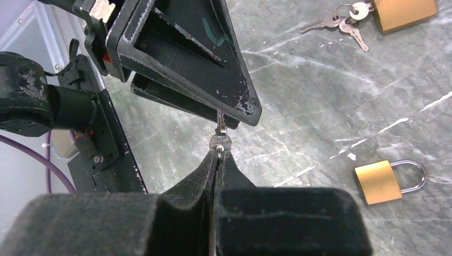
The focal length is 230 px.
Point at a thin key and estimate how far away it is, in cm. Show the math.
Pixel: (347, 29)
Edges: (341, 21), (368, 47)
Apparent span = sqrt((368 - 341)**2 + (47 - 21)**2) = 37 px
Actual span ~ 4.1 cm
Depth = focal length * actual span / apparent span = 230 * 4.1 / 37 = 25.5 cm
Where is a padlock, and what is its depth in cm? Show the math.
Pixel: (377, 180)
Edges: (360, 187), (425, 171)
Apparent span = sqrt((425 - 360)**2 + (187 - 171)**2) = 67 px
Actual span ~ 6.0 cm
Depth = focal length * actual span / apparent span = 230 * 6.0 / 67 = 20.6 cm
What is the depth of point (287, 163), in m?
0.263
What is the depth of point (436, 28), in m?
0.222
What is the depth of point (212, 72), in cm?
12.6
